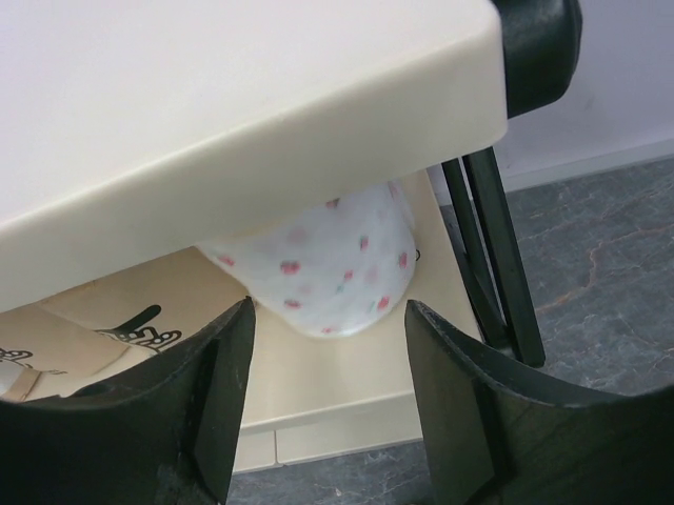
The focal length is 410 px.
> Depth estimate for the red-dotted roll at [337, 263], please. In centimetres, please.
That's 20.5 cm.
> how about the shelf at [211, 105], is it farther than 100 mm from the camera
no
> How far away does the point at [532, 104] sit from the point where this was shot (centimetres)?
About 7.2 cm.
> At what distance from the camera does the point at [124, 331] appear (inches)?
Depth: 9.0 in.
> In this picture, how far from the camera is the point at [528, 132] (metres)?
About 0.487 m from the camera.
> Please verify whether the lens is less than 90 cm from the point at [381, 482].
yes
